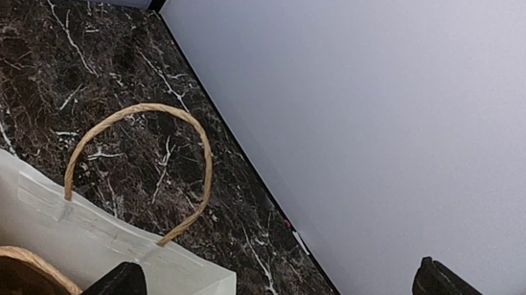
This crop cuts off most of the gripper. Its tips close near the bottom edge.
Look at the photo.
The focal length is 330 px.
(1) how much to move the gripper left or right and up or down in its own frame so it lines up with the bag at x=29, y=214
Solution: The gripper should go 19.7cm left and 6.7cm down.
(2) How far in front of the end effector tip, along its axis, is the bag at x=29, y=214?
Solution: Close to 8.5cm.
